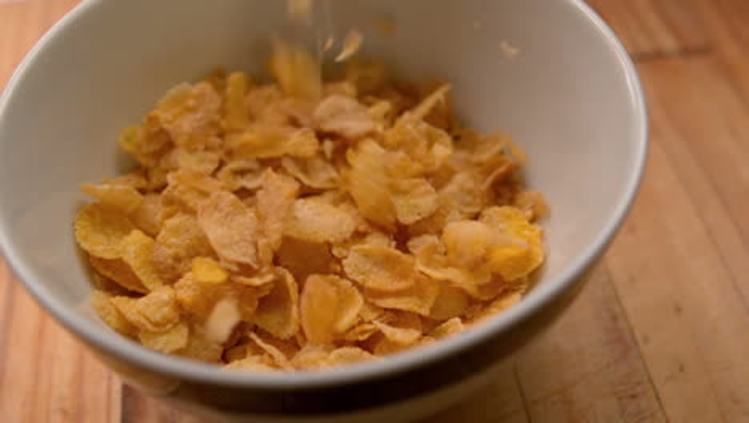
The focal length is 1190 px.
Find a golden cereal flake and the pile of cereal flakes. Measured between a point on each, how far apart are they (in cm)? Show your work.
Golden cereal flake: pixel (229, 228), depth: about 28.4 cm
Pile of cereal flakes: pixel (306, 221), depth: about 28.8 cm
Gap in the image plane: about 1.8 cm
Depth gap = 28.8 - 28.4 = 0.4 cm
Distance = sqrt(gap in the image plane^2 + depth gap^2) = sqrt(1.8^2 + 0.4^2) = 1.8 cm
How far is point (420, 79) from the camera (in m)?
0.339
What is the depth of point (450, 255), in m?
0.285
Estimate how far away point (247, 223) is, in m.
0.285
